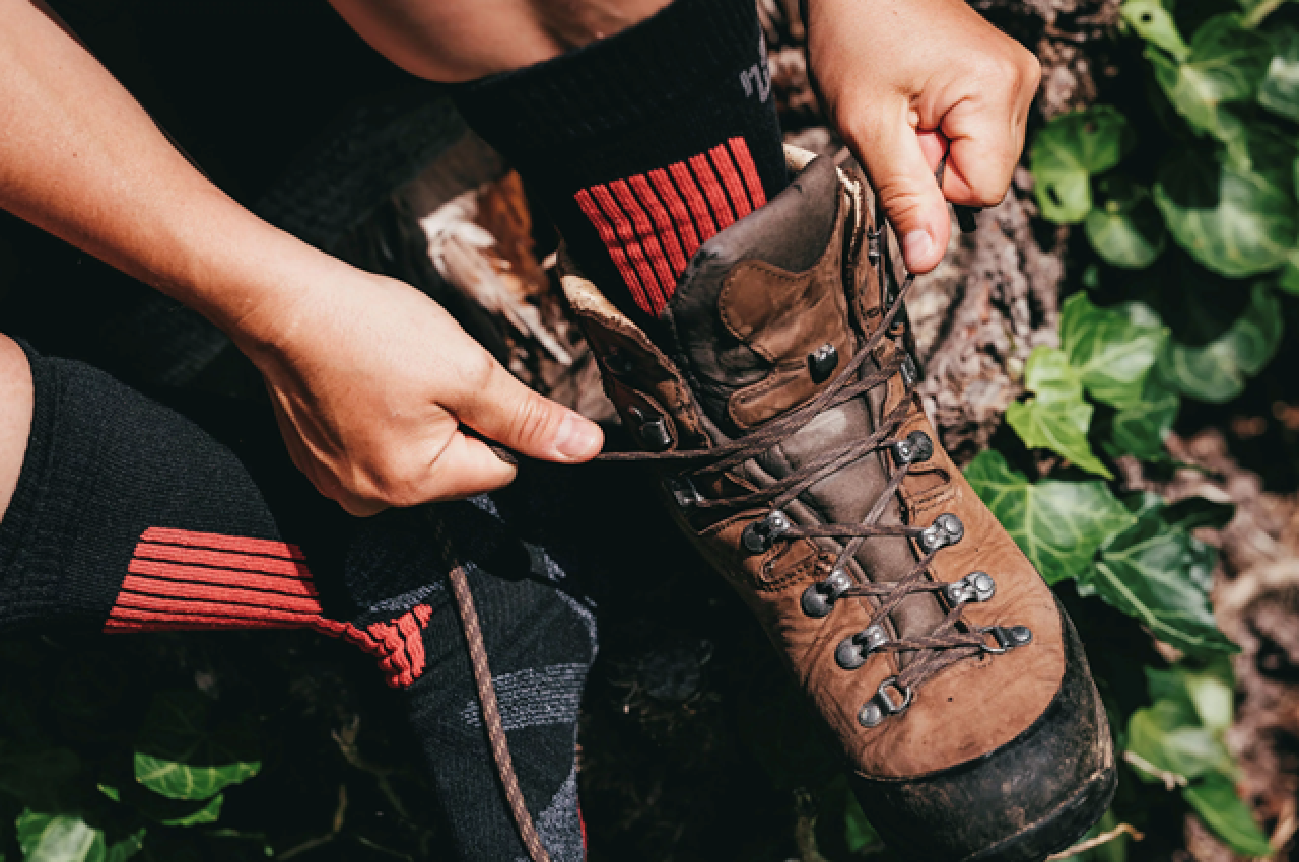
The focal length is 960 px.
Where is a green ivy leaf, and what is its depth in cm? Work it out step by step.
Position in the image: (1050, 516)
Opposite edges: (967, 471), (1103, 542)
Size in pixels = sqrt((1103 - 967)^2 + (542 - 471)^2) = 153 px
Physical size ≈ 7.5 cm
Distance = focal length * physical size / size in pixels = 960 * 7.5 / 153 = 47.1 cm
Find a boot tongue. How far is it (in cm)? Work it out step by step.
Position in the image: (786, 357)
Opposite edges: (745, 220), (904, 662)
Size in pixels = sqrt((904 - 745)^2 + (662 - 220)^2) = 470 px
Physical size ≈ 16.7 cm
Distance = focal length * physical size / size in pixels = 960 * 16.7 / 470 = 34.1 cm
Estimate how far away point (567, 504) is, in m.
0.444
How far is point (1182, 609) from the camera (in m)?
0.444
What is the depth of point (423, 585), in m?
0.397
